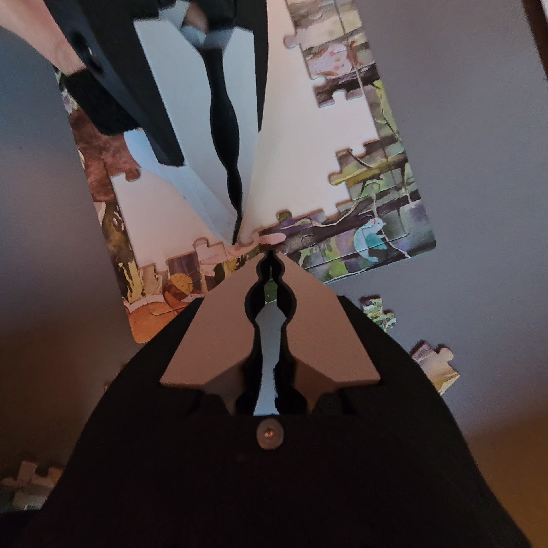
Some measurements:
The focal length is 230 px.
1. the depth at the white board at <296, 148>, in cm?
16.0
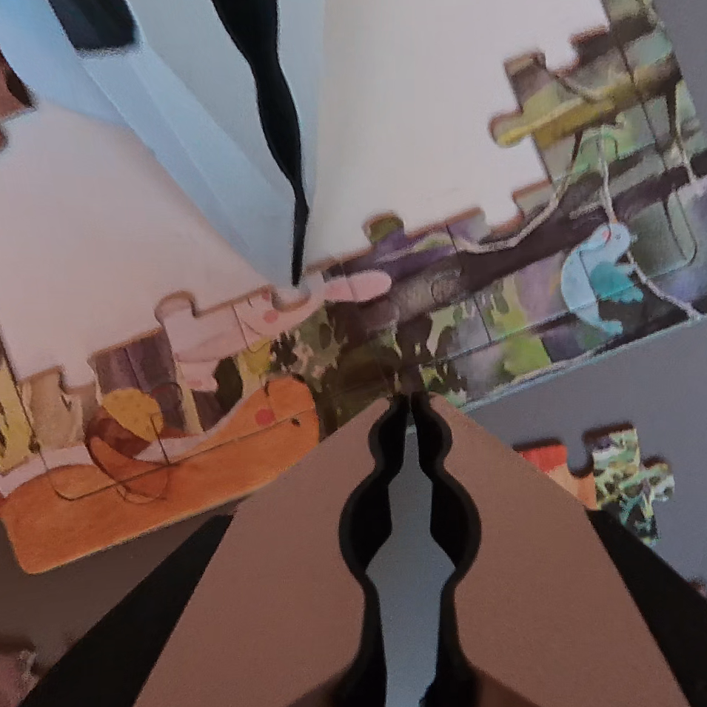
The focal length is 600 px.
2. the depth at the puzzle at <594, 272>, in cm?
16.4
